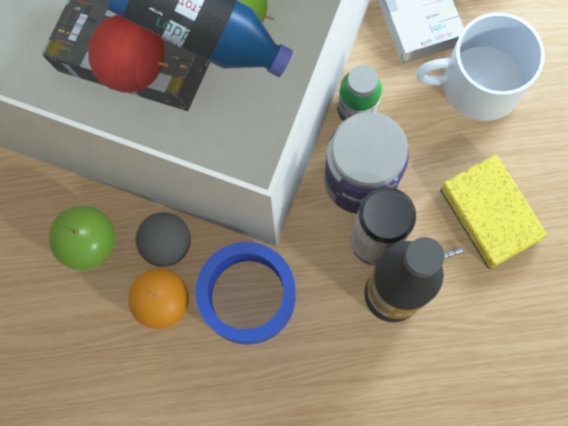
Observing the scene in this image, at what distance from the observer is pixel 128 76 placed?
822 millimetres

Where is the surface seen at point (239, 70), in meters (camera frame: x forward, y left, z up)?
(0.952, 0.050, 0.159)

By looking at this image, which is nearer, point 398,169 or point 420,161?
point 398,169

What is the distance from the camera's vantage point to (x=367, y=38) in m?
0.96

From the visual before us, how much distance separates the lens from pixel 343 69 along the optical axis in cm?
95.4

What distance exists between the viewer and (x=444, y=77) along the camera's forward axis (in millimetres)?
924

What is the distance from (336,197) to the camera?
0.89 m

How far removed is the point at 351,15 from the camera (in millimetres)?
827

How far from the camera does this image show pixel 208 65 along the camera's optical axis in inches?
35.97

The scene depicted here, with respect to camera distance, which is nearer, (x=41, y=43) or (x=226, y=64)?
(x=226, y=64)

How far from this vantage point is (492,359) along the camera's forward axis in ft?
2.89

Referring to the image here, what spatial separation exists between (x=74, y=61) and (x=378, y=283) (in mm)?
405

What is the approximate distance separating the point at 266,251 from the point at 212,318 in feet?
0.28

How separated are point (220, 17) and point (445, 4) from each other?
0.28 meters

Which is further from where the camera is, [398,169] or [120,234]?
[120,234]

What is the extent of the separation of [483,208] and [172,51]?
1.185ft

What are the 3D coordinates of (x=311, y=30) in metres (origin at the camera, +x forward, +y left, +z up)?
(0.962, -0.031, 0.205)
